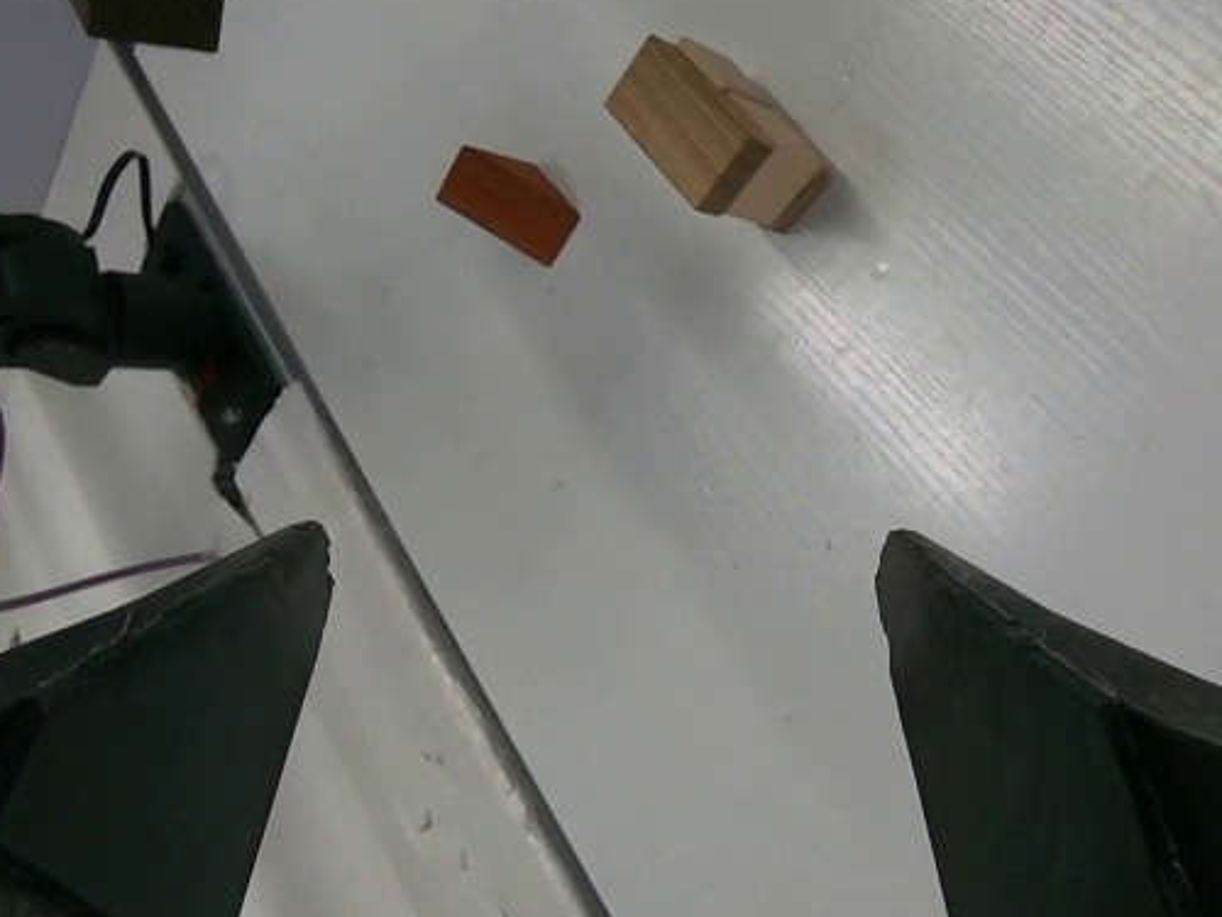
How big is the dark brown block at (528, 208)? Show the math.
Physical span ≈ 5.7 cm
Edges: (456, 164), (568, 233)
Span in pixels = √((568 − 456)² + (233 − 164)²) = 132 px
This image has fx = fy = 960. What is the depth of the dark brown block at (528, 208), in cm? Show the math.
Depth = focal length × physical span ÷ span in pixels = 960 × 5.7 ÷ 132 = 41.5 cm
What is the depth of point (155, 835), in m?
0.098
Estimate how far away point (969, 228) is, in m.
0.313
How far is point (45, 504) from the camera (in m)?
0.875
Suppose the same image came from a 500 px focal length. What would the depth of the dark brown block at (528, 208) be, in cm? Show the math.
Depth = focal length × physical span ÷ span in pixels = 500 × 5.7 ÷ 132 = 21.6 cm
